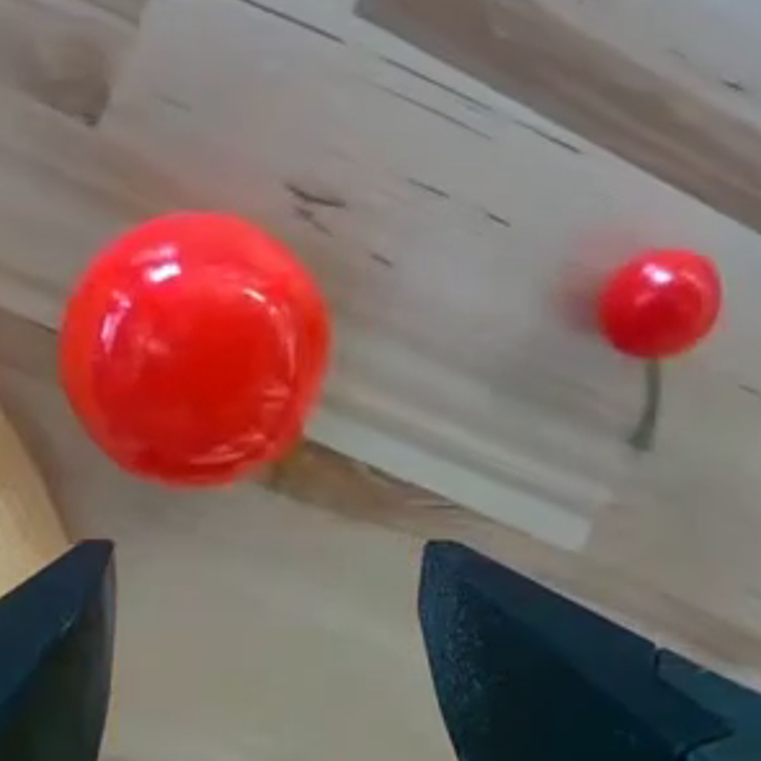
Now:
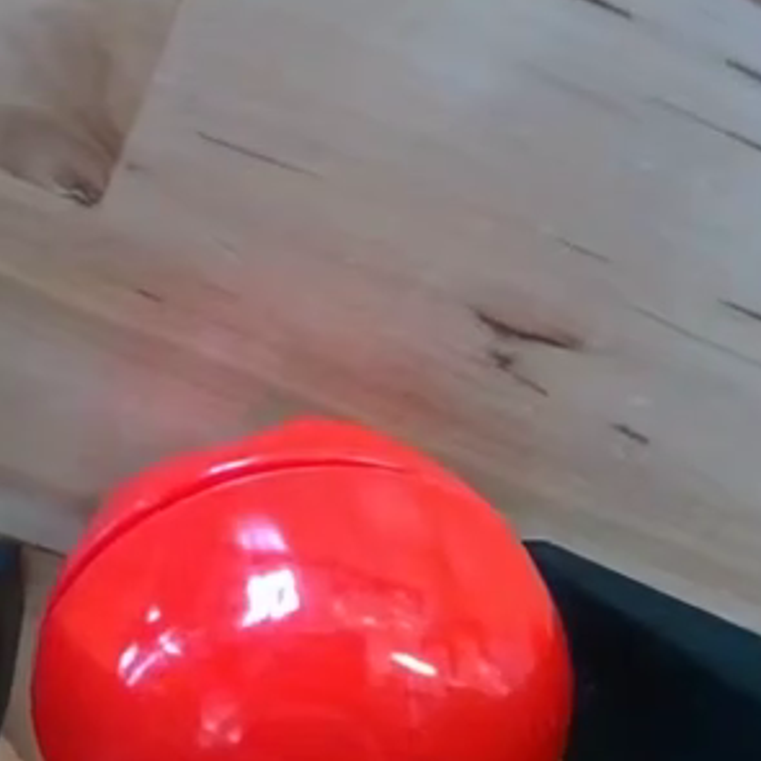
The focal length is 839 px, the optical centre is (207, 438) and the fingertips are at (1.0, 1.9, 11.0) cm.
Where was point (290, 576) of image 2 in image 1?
[183, 267]
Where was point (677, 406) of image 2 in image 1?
[401, 242]
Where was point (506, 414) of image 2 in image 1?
[311, 246]
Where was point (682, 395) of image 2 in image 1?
[403, 236]
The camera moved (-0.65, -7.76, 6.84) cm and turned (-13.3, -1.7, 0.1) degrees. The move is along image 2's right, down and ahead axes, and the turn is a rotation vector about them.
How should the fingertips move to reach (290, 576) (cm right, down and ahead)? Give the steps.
Match in image 1: (183, 267)
Lens distortion: small
With the camera's turn undone = (183, 267) rotated by (13.3, 1.7, -0.1) degrees = (207, 50)
Disparity in y = 50 - 576 = -526 px
Pixels from centre = 50 - 438 = -388 px
Depth = (focal length * move down - pixels from centre * move ahead) / disparity = (839 * (-7.76) - (-388) * 6.84) / (-526) = (-6510.64 - (-2653.92)) / (-526) = -3856.72 / (-526) = 7.3 cm
Right of the camera = (x - centre x) * depth / focal length = (290 - 207) * 7.3 / 839 = 0.7 cm
Down from the camera = (y - centre y) * depth / focal length = (576 - 438) * 7.3 / 839 = 1.2 cm
Offset = (right, down, depth) - fingertips = (0.7, 1.2, 7.3) - (1.0, 1.9, 11.0) = (-0.3, -0.7, -3.7) cm
Is that point where the fingertips would close? no
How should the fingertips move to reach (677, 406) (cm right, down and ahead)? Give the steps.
Match in image 1: (401, 242)
Lens distortion: small
With the camera's turn undone = (401, 242) rotated by (13.3, 1.7, -0.1) degrees = (445, 18)
Disparity in y = 18 - 406 = -388 px
Pixels from centre = 18 - 438 = -420 px
Depth = (focal length * move down - pixels from centre * move ahead) / disparity = (839 * (-7.76) - (-420) * 6.84) / (-388) = (-6510.64 - (-2872.8)) / (-388) = -3637.84 / (-388) = 9.4 cm
Right of the camera = (x - centre x) * depth / focal length = (677 - 207) * 9.4 / 839 = 5.3 cm
Down from the camera = (y - centre y) * depth / focal length = (406 - 438) * 9.4 / 839 = -0.4 cm
Offset = (right, down, depth) - fingertips = (5.3, -0.4, 9.4) - (1.0, 1.9, 11.0) = (4.3, -2.3, -1.6) cm
Is that point where the fingertips would close? no
